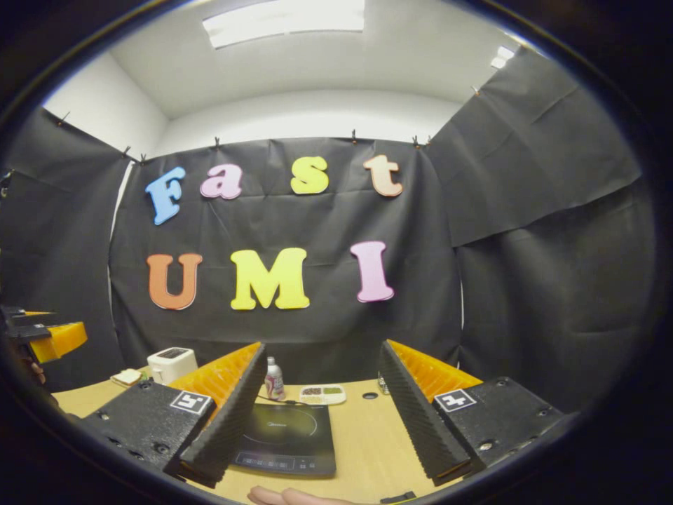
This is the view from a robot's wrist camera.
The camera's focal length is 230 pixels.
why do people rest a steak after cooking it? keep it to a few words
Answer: so it keeps its juices
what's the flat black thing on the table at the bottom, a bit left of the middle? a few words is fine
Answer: an induction cooktop
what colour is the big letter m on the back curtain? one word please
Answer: yellow
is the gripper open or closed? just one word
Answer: open
What's the depth of the bottle seen at (273, 379) in this frame?
Answer: Close to 24.2 inches.
